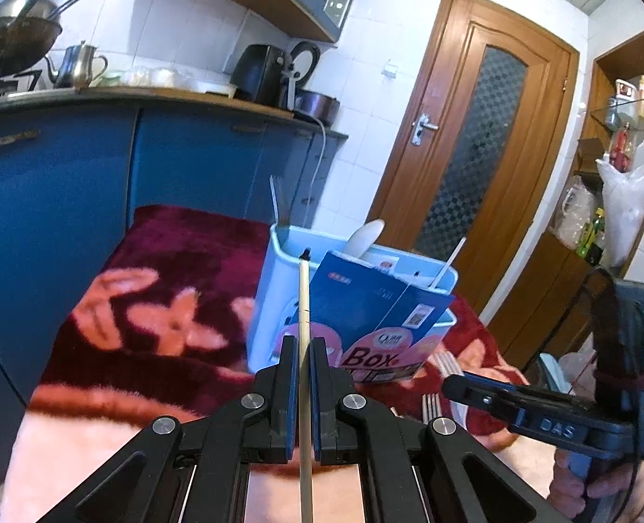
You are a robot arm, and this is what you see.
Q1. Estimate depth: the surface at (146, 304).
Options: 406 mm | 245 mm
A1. 245 mm

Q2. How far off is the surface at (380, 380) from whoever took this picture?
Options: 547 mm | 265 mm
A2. 265 mm

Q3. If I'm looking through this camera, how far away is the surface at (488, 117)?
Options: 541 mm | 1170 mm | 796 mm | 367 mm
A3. 1170 mm

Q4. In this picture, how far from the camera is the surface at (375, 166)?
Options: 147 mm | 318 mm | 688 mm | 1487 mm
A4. 1487 mm

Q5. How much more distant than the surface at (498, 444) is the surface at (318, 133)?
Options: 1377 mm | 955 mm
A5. 955 mm

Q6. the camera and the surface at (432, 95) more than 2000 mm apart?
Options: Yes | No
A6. No

